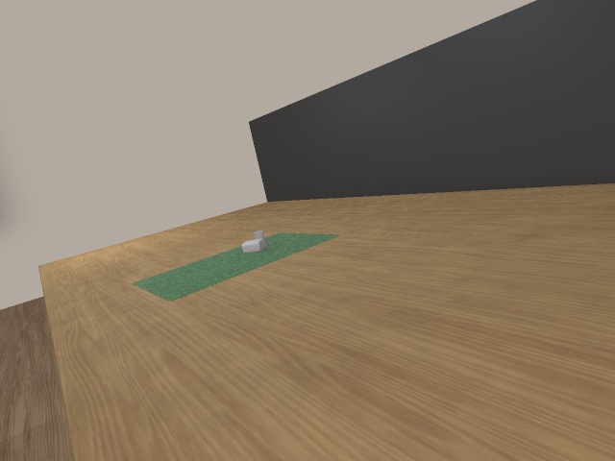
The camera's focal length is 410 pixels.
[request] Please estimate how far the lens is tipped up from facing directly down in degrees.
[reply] roughly 80 deg
